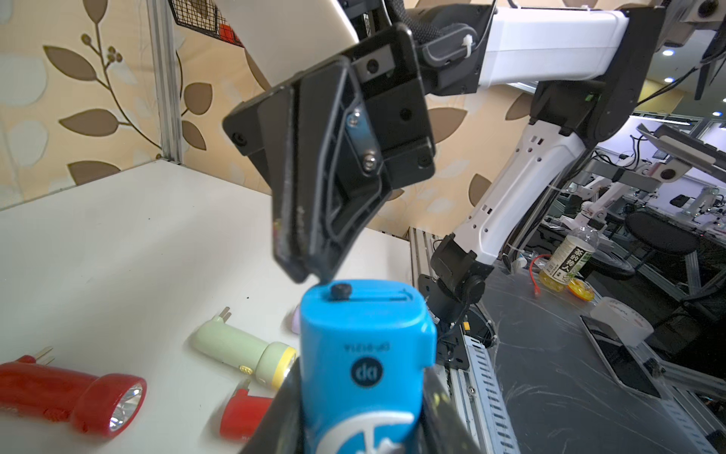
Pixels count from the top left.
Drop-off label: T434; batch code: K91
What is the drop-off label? It is T434.
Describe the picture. A blue object is close to the camera in front of a white and black robot arm, with red and pale green flashlights lying on a white table and a leaf-patterned wall behind.
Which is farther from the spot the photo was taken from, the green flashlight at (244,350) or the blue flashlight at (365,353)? the green flashlight
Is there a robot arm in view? Yes, a white and black robot arm is in view.
